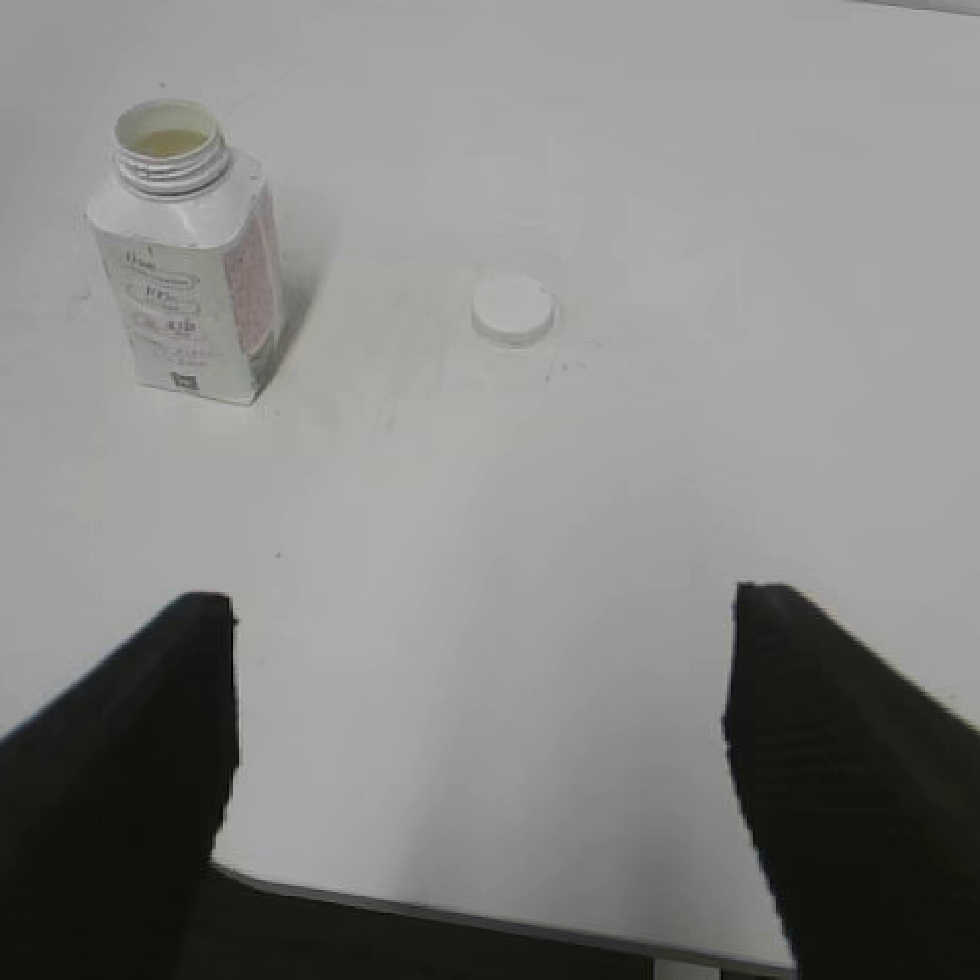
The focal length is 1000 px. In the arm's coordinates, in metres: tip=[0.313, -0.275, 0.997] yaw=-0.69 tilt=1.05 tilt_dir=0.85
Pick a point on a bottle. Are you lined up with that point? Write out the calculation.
Bottle: pixel (182, 225)
Going straight down, the gripper lands at: (441, 974)
Offset right in the image ≈ -0.097 m
Offset up in the image ≈ 0.227 m
Image right, in the arm's axes = (cos(yaw), sin(yaw)) = (cos(-0.69), sin(-0.69)) = (0.771, -0.637)
Image up, in the arm's axes = (-sin(yaw), cos(yaw)) = (0.637, 0.771)
Move = offset right · image right + offset up · image up = -0.097 · (0.771, -0.637) + 0.227 · (0.637, 0.771) = (0.070, 0.237) m
Goal = tip + move = (0.313, -0.275) + (0.070, 0.237) = (0.383, -0.038) m
Length of the move = √(0.070² + 0.237²) = 0.247 m
Lined up (within 0.02 m)? 0.247 ≥ 0.02, so no
